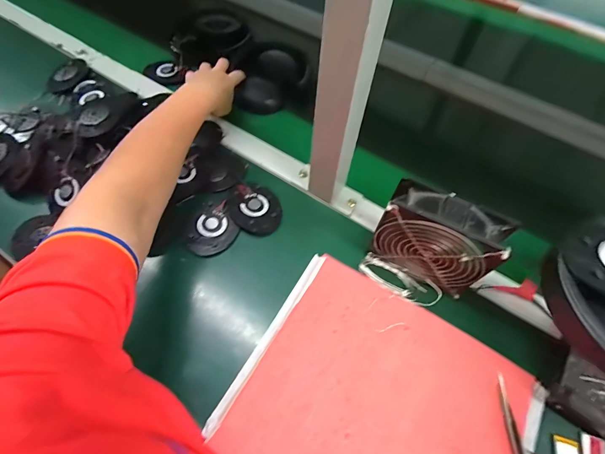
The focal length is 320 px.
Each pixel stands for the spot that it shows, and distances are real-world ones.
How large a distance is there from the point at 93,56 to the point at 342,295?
1.995 feet

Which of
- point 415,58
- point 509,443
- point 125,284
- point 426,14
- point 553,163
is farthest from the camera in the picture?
point 426,14

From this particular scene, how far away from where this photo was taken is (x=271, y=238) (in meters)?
0.423

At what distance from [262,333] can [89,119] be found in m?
0.370

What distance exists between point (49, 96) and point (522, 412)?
78.0 centimetres

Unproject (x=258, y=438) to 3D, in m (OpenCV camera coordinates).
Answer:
(-0.042, 0.202, 0.308)

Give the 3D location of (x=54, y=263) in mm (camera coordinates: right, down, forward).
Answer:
(-174, 26, 226)

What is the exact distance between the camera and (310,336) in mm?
355

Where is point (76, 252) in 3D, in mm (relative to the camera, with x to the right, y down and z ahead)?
(-162, 18, 231)

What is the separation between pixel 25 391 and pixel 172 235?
259 millimetres

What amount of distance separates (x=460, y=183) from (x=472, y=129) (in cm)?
13.1

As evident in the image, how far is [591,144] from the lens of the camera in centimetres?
68.9

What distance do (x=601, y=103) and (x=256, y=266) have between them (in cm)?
113.3

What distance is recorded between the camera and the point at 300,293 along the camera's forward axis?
382mm

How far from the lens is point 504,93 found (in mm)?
827

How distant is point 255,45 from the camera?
0.633 meters

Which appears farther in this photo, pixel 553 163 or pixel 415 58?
pixel 553 163

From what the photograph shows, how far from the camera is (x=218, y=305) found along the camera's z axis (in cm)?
37.3

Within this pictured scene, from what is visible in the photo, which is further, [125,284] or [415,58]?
[415,58]

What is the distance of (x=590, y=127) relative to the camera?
735 mm

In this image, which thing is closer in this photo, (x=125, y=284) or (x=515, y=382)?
(x=125, y=284)

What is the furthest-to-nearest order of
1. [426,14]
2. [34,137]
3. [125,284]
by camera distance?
[426,14]
[34,137]
[125,284]

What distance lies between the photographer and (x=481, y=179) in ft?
2.592
